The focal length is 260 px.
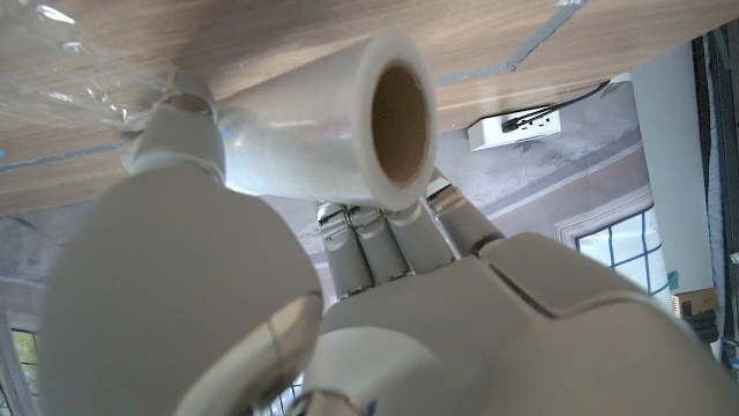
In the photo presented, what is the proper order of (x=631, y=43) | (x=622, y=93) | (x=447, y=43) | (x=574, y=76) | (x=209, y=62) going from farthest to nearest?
(x=622, y=93) > (x=574, y=76) > (x=631, y=43) > (x=447, y=43) > (x=209, y=62)

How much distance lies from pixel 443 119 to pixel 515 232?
0.939 ft

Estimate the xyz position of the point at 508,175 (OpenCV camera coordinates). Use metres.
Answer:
(0.304, -0.076, 0.540)

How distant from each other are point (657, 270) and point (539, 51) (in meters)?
0.575

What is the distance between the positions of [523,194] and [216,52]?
0.575 m

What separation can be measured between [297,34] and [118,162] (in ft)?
1.102

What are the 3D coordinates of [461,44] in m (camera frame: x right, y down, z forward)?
(0.078, -0.125, 0.205)

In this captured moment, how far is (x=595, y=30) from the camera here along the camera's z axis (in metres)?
0.221

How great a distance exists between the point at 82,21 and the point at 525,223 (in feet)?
2.116

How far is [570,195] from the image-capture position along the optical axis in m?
0.532

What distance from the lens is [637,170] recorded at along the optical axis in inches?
20.19

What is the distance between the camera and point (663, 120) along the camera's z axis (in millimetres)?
504

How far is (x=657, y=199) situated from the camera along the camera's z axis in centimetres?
51.6

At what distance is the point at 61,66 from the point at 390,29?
187mm

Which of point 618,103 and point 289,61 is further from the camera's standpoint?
point 618,103

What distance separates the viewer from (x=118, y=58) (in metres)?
0.144

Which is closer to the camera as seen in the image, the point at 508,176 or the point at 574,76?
the point at 574,76

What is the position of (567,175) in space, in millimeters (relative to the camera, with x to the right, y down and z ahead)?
(420, -75, 530)

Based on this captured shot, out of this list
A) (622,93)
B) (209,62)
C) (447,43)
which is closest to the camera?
(209,62)

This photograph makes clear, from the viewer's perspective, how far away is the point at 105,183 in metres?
0.431

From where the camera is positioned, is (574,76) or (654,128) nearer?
(574,76)

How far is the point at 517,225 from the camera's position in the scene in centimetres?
54.6

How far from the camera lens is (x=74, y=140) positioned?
24.5 centimetres
